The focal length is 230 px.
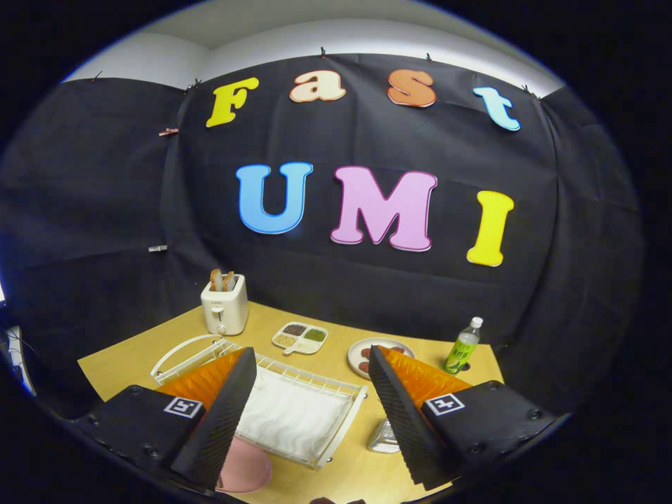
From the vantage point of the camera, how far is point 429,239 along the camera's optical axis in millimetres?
762

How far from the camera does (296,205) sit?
83.3cm

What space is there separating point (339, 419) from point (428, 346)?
41.6 centimetres

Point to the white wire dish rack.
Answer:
[309,413]

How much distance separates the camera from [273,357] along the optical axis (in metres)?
0.568

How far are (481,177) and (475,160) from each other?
75 millimetres

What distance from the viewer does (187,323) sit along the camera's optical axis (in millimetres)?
649

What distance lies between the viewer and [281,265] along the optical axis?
893 mm

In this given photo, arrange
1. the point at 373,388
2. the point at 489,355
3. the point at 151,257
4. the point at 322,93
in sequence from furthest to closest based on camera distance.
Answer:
the point at 151,257 → the point at 322,93 → the point at 489,355 → the point at 373,388

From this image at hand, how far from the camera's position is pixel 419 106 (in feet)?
2.204

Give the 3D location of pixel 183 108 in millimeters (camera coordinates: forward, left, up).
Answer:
(829, 840, 977)

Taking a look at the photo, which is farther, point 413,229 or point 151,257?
point 151,257

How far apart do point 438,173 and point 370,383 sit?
0.784 metres

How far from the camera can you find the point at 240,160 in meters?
0.846

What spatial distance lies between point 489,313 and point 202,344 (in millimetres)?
1052

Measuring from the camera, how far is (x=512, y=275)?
0.709 meters

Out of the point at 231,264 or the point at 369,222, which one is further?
the point at 231,264

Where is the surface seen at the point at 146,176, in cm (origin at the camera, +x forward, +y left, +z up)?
(76.8, 89.9, 43.9)
